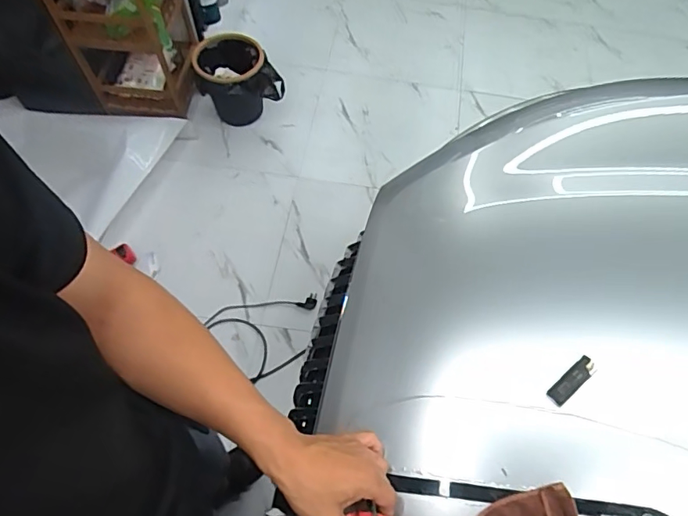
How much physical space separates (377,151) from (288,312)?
2.615 ft

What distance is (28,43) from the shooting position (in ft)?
5.908

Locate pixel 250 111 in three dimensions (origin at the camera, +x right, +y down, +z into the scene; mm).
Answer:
(-361, -572, 1948)

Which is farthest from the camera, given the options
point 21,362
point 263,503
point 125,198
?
point 125,198

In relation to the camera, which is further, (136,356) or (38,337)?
(136,356)

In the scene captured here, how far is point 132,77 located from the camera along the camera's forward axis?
1.888m

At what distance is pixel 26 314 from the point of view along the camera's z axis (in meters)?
0.310

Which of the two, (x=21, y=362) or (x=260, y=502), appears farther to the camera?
(x=260, y=502)

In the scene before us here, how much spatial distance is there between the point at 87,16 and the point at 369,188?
1.071 m

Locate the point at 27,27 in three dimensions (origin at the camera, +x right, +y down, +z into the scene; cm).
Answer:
(-107.0, -78.3, 176.1)

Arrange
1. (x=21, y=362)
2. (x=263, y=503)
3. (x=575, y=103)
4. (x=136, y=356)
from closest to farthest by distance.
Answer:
1. (x=21, y=362)
2. (x=136, y=356)
3. (x=575, y=103)
4. (x=263, y=503)

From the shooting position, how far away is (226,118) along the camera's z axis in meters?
2.003

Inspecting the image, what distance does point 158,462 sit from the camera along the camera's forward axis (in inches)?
18.42

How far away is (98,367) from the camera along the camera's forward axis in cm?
40.3

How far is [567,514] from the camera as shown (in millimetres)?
508

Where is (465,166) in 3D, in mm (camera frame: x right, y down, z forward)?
(219, -164, 867)

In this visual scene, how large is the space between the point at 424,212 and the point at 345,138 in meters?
0.769

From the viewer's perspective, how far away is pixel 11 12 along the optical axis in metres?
1.740

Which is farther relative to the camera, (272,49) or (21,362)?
(272,49)

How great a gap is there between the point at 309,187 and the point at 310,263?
0.354 meters

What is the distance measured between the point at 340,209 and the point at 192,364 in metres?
1.437

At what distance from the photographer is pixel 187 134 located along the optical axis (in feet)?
6.353

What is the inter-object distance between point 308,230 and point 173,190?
513 mm
